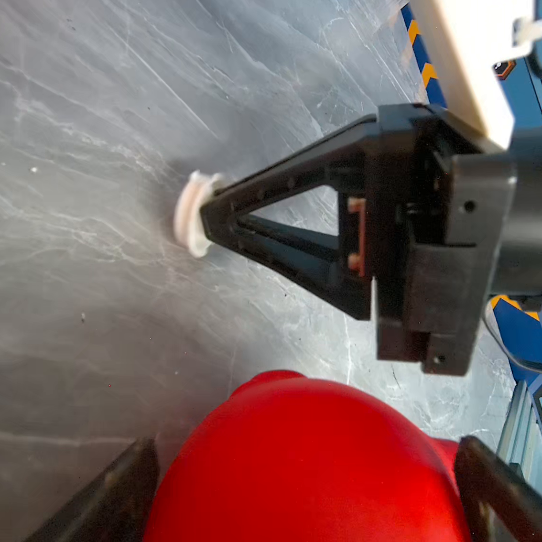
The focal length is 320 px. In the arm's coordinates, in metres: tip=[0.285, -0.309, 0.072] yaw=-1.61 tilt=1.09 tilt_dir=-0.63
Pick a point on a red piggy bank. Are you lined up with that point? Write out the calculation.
Red piggy bank: pixel (307, 489)
Going straight down, the gripper lands at: (308, 455)
Error right in the picture ≈ -0.018 m
Error up in the picture ≈ -0.003 m
Picture right, in the arm's axes = (cos(yaw), sin(yaw)) = (cos(-1.61), sin(-1.61)) = (-0.039, -0.999)
Picture up, in the arm's axes = (-sin(yaw), cos(yaw)) = (0.999, -0.039)
Move = error right * picture right + error up * picture up = -0.018 * (-0.039, -0.999) + (-0.003) * (0.999, -0.039) = (-0.002, 0.018) m
Goal = tip + move = (0.285, -0.309) + (-0.002, 0.018) = (0.283, -0.291) m
Distance to move = sqrt((-0.002)^2 + 0.018^2) = 0.018 m
Lined up (within 0.02 m)? 0.018 < 0.02, so yes
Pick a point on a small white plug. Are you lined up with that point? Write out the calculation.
Small white plug: pixel (192, 216)
Going straight down, the gripper lands at: (308, 455)
Error right in the picture ≈ -0.020 m
Error up in the picture ≈ 0.088 m
Picture right, in the arm's axes = (cos(yaw), sin(yaw)) = (cos(-1.61), sin(-1.61)) = (-0.039, -0.999)
Picture up, in the arm's axes = (-sin(yaw), cos(yaw)) = (0.999, -0.039)
Move = error right * picture right + error up * picture up = -0.020 * (-0.039, -0.999) + 0.088 * (0.999, -0.039) = (0.089, 0.017) m
Goal = tip + move = (0.285, -0.309) + (0.089, 0.017) = (0.374, -0.292) m
Distance to move = sqrt(0.089^2 + 0.017^2) = 0.091 m
Lined up (within 0.02 m)? 0.091 >= 0.02, so no
